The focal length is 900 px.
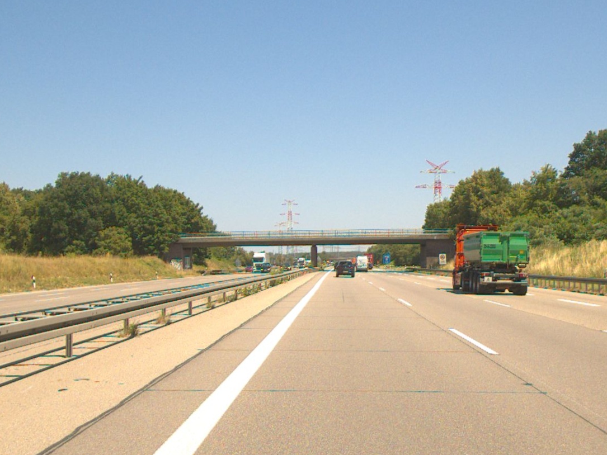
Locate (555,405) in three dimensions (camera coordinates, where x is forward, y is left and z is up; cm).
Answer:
(959, -272, -184)

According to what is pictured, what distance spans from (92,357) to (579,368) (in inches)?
299

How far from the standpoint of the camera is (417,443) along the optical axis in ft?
24.7

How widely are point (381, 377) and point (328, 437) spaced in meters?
4.20

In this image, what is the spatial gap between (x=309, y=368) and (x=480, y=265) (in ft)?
123

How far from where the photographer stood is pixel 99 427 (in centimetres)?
841

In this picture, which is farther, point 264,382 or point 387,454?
point 264,382

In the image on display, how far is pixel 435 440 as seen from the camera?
768 cm

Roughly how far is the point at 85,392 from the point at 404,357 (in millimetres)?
5671

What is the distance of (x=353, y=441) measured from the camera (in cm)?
761

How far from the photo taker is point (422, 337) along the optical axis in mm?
18566

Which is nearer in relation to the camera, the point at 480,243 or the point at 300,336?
the point at 300,336

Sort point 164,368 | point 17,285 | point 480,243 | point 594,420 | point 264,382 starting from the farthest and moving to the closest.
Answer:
1. point 17,285
2. point 480,243
3. point 164,368
4. point 264,382
5. point 594,420

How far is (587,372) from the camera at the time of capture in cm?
1267

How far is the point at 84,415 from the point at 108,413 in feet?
0.79

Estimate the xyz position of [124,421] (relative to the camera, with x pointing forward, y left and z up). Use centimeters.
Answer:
(866, 169, -177)

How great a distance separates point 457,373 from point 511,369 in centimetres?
92

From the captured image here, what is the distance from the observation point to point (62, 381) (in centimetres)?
1161

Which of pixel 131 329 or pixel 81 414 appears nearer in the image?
pixel 81 414

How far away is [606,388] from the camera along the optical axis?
11055mm

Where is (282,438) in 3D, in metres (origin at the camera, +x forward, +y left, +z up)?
(7.80, 0.18, -1.74)

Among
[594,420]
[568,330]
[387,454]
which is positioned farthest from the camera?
[568,330]

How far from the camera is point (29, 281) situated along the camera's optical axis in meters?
76.3
